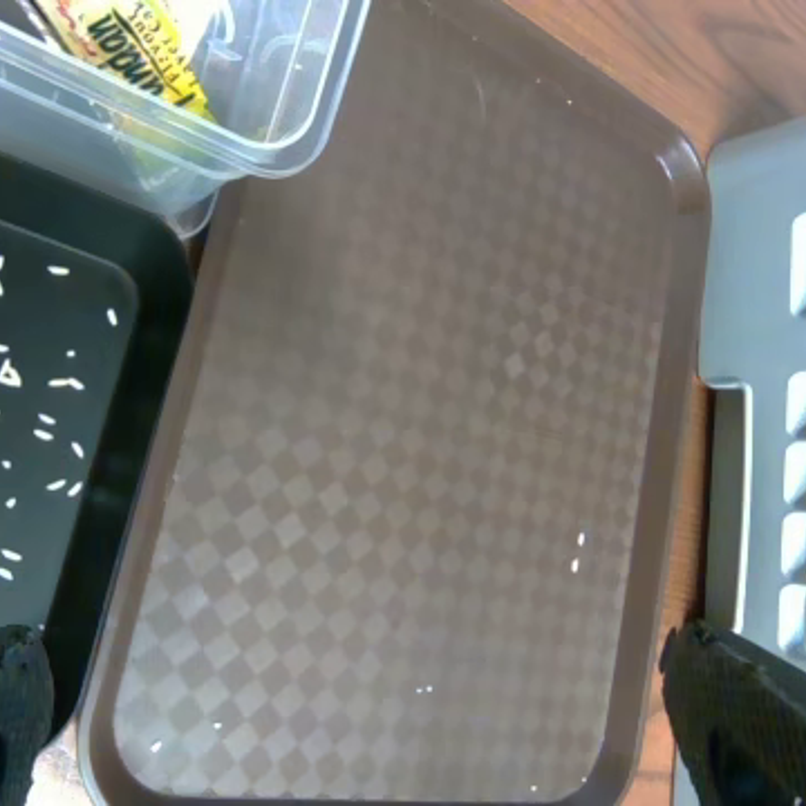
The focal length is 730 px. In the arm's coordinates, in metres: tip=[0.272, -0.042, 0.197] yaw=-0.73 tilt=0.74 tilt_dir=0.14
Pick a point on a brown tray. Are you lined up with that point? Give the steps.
Brown tray: pixel (379, 645)
Where the gripper would land if lowered straight down: (72, 534)
Gap right in the image: about 0.136 m
Gap up in the image: about -0.056 m
Image right, in the arm's axes = (cos(yaw), sin(yaw)) = (cos(-0.73), sin(-0.73)) = (0.745, -0.667)
Image up, in the arm's axes = (-sin(yaw), cos(yaw)) = (0.667, 0.745)
Move = gap right * image right + gap up * image up = 0.136 * (0.745, -0.667) + (-0.056) * (0.667, 0.745) = (0.064, -0.132) m
New position = tip + move = (0.272, -0.042) + (0.064, -0.132) = (0.336, -0.174) m
Length of the move = sqrt(0.064^2 + (-0.132)^2) = 0.147 m
Lined up (within 0.02 m)? 0.147 >= 0.02, so no
